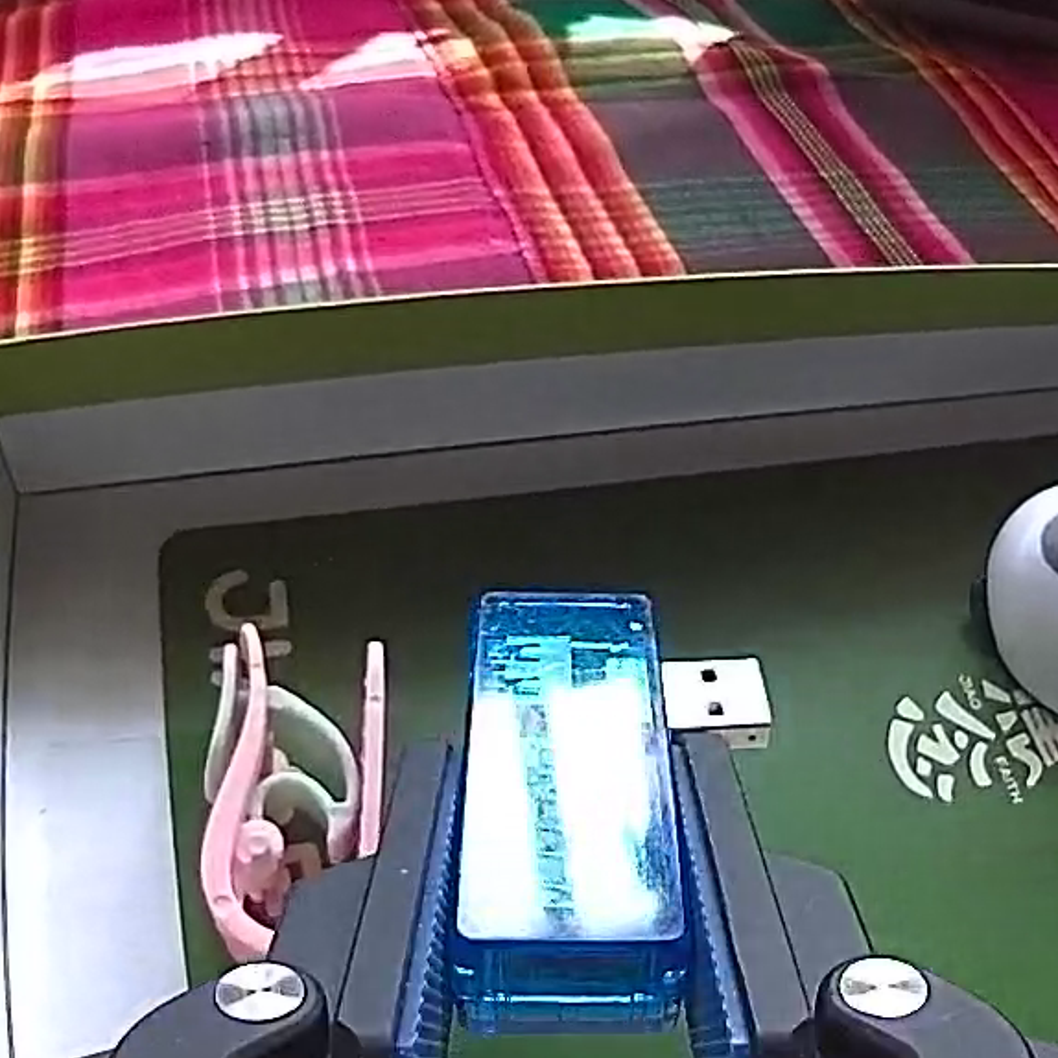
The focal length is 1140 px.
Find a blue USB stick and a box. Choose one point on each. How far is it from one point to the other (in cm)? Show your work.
Blue USB stick: pixel (572, 902), depth: about 9.5 cm
Box: pixel (808, 452), depth: about 20.6 cm
Gap in the image plane: about 6.2 cm
Depth gap = 20.6 - 9.5 = 11.1 cm
Total distance = sqrt(gap in the image plane^2 + depth gap^2) = sqrt(6.2^2 + 11.1^2) = 12.7 cm
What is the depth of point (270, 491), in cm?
18.6
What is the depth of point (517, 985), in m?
0.093
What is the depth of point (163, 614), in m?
0.168
